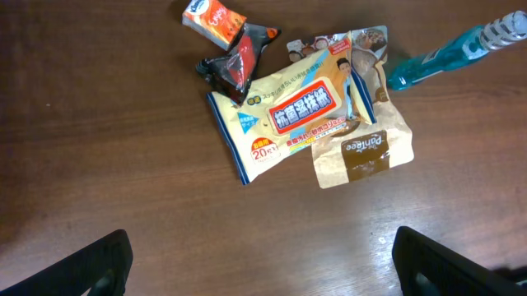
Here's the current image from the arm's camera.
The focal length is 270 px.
**A vertical partition drawn in the image halfway between the small orange packet at pixel (x=215, y=20) and the blue mouthwash bottle at pixel (x=489, y=37) splits the picture in two. Which part holds the blue mouthwash bottle at pixel (x=489, y=37): right or left?**
right

**After turning the image a quarter turn clockwise, would the blue mouthwash bottle at pixel (x=489, y=37) sit above or below the small orange packet at pixel (x=215, y=20)?**
below

